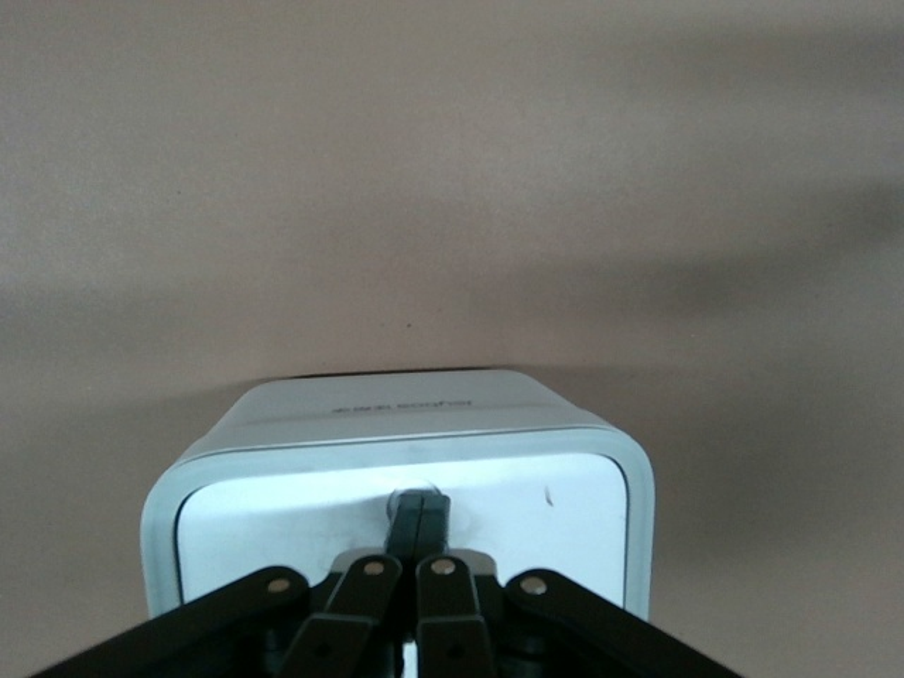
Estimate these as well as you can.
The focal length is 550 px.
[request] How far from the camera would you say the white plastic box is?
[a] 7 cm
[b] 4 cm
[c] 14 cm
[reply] c
